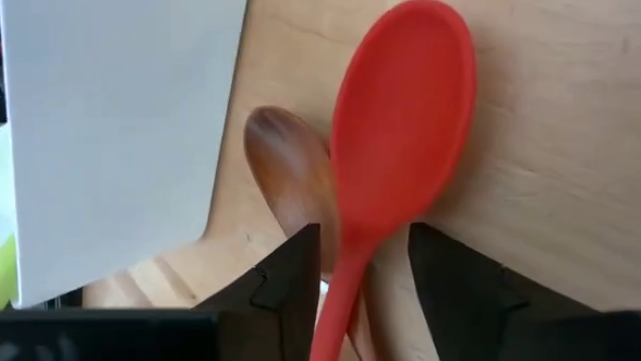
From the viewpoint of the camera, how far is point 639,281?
80 mm

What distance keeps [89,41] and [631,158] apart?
0.503ft

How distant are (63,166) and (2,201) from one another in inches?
4.69

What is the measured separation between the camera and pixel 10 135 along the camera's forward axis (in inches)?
4.31

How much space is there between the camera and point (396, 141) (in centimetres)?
9.7

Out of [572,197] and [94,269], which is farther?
[94,269]

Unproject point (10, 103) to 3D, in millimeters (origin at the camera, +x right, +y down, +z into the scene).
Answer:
(-92, -23, 105)

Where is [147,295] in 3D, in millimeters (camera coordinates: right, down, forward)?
(-130, 86, 268)

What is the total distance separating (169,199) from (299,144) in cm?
8.2

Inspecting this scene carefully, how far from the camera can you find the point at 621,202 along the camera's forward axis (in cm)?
8.0

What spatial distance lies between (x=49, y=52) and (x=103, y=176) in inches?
1.88

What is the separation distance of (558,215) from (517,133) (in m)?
0.024

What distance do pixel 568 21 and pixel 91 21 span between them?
0.441ft

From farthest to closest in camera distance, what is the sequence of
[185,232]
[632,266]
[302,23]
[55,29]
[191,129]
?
[185,232] > [191,129] > [302,23] > [55,29] > [632,266]

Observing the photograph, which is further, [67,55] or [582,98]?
[67,55]

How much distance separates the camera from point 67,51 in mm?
109

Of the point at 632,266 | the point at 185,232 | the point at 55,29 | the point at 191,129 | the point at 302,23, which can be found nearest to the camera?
the point at 632,266

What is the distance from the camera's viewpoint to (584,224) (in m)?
0.085

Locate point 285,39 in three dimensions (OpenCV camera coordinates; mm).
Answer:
(-14, -57, 143)

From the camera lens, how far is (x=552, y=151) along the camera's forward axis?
0.088 metres

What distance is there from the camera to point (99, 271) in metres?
0.157

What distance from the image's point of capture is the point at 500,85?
0.308 ft

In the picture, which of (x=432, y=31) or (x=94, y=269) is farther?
(x=94, y=269)
